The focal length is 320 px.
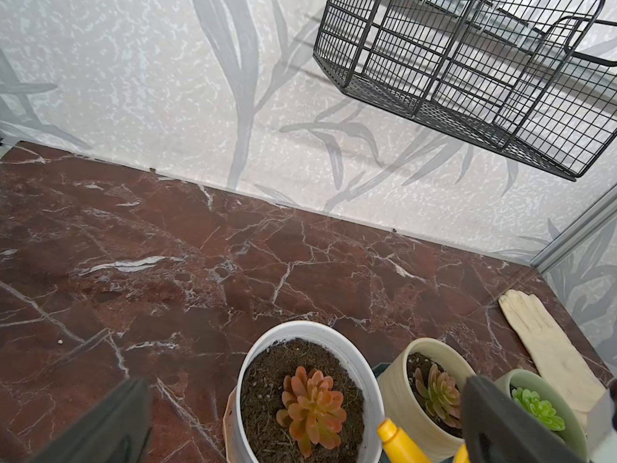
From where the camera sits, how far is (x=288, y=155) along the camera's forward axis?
1.947ft

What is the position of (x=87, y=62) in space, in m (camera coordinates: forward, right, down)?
(0.452, -0.323, -0.231)

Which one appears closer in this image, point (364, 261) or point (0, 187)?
point (0, 187)

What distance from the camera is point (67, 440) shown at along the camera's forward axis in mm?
71

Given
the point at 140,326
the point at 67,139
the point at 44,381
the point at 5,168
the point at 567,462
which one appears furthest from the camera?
the point at 67,139

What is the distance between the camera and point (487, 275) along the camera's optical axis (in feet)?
2.372

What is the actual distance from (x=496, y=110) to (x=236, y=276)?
0.488m

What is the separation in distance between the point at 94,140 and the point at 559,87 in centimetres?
79.0

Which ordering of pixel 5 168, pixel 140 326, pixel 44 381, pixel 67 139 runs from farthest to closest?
pixel 67 139 > pixel 5 168 > pixel 140 326 > pixel 44 381

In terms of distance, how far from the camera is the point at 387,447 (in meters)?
0.256

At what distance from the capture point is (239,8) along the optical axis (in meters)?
0.431

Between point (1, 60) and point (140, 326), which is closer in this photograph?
point (140, 326)

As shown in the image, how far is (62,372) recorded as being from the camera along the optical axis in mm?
324

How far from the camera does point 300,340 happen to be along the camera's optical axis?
33.0 cm

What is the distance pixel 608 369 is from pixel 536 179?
0.374m

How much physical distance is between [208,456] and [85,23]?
524 millimetres

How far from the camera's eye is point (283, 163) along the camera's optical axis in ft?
1.977

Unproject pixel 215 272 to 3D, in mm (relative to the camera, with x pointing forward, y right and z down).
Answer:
(466, -133, 54)

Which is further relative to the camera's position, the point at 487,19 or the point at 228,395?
the point at 487,19

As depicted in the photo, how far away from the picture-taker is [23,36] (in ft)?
1.383

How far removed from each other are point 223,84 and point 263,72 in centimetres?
6.5

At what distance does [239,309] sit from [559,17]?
23.03 inches

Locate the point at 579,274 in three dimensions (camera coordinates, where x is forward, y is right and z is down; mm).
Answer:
(794, 649, 94)
